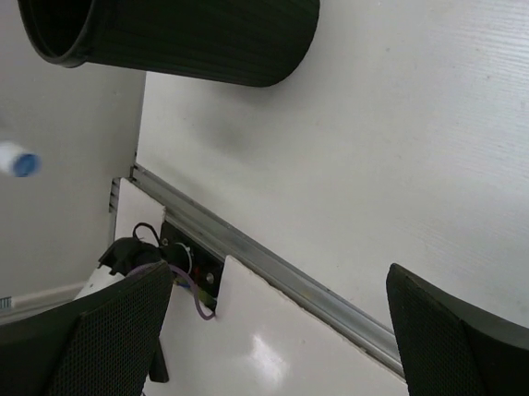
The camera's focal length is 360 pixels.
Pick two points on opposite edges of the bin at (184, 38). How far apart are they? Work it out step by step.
Real size ~ 31.1 cm
Opposite edges: (31, 43), (310, 43)
Apparent size = 310 - 31 = 279 px
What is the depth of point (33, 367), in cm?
7.0
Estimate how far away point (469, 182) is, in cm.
36.5
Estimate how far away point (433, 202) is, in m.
0.391
